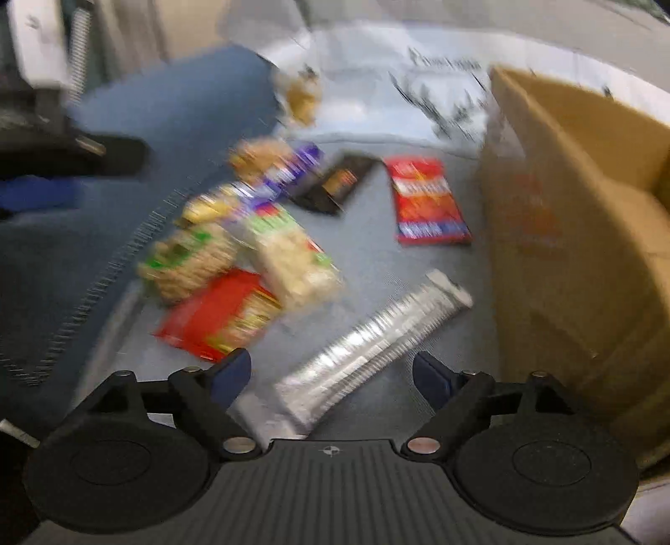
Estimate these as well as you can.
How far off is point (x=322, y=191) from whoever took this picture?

300 millimeters.

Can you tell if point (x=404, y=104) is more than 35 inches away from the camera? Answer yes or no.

No.

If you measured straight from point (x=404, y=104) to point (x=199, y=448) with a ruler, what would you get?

545 millimeters.

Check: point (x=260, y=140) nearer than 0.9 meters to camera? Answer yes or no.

Yes.

